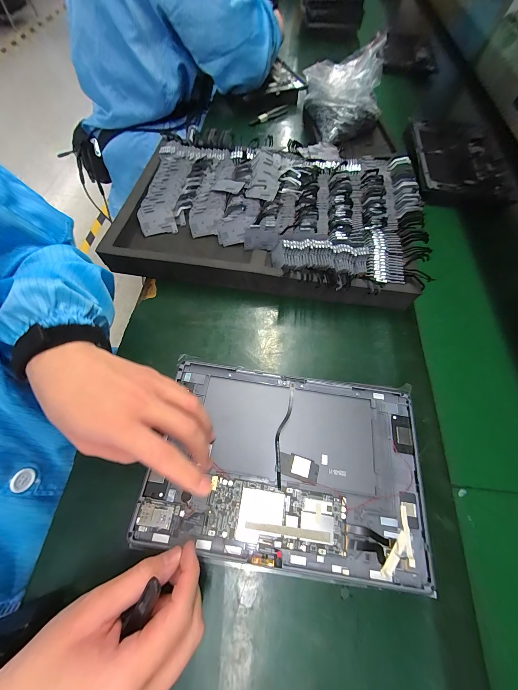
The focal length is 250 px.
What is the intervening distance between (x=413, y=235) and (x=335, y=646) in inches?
18.00

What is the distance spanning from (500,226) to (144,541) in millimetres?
770

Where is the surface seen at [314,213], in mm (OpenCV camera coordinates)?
(82, -193, 370)

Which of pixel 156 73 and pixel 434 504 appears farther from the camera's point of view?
pixel 156 73

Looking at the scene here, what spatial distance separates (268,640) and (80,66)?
3.343ft

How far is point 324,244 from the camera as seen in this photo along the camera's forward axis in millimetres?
348

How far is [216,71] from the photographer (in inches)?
19.66

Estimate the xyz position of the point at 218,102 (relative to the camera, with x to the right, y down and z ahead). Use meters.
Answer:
(-0.102, -0.608, 0.631)

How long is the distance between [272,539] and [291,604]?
6.2 centimetres

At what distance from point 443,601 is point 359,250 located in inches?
14.90

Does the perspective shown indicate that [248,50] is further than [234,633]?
Yes

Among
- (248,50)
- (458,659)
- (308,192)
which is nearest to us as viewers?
(458,659)

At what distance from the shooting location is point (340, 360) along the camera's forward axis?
0.321 m

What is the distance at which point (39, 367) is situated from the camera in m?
0.191

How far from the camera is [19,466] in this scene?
0.231 metres

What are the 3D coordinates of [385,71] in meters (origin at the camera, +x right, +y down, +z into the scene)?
(0.382, -0.825, 0.761)

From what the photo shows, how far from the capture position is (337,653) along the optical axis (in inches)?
8.16

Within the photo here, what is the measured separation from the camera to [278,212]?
368 millimetres

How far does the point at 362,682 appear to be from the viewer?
0.656 feet

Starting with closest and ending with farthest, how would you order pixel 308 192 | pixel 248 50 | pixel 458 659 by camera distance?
pixel 458 659 < pixel 308 192 < pixel 248 50

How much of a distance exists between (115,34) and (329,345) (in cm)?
71.7

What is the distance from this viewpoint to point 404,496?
0.772ft
